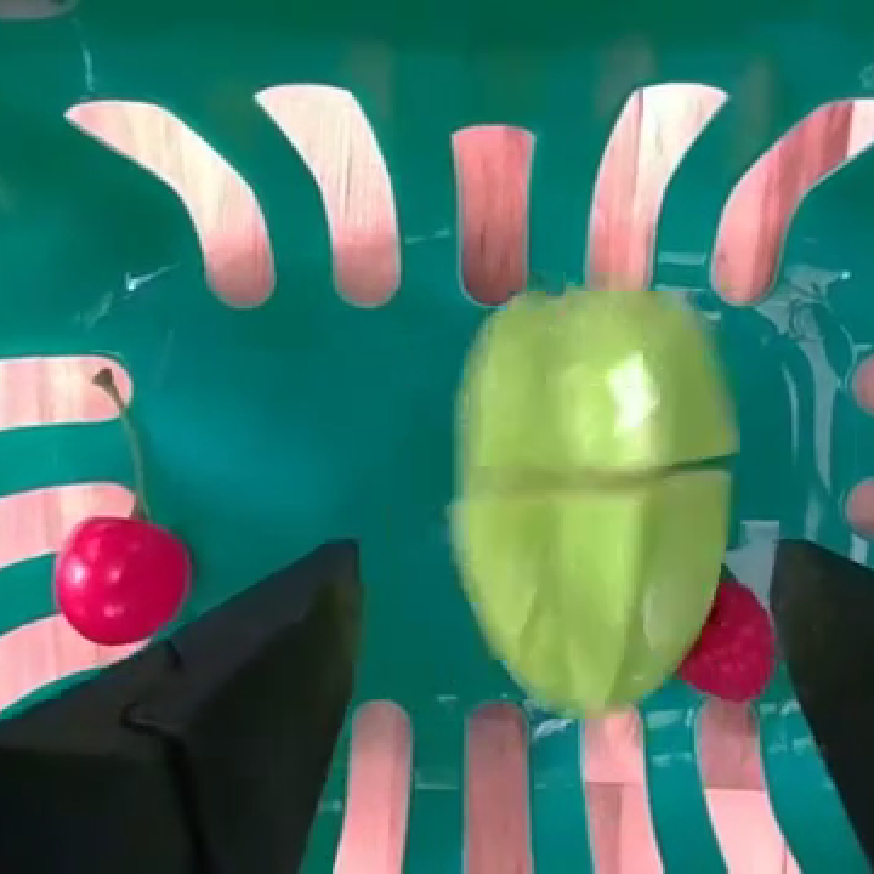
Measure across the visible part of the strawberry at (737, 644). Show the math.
Physical size ≈ 2.2 cm
Edges: (714, 694), (758, 600)
Apparent size = √((758 - 714)² + (694 - 600)²) = 104 px
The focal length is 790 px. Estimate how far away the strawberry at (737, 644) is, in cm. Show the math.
Depth = focal length × physical size / apparent size = 790 × 2.2 / 104 = 16.7 cm
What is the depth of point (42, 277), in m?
0.143
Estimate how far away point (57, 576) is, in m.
0.154
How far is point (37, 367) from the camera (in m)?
0.163
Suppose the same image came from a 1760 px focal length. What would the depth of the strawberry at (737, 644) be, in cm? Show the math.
Depth = focal length × physical size / apparent size = 1760 × 2.2 / 104 = 37.2 cm
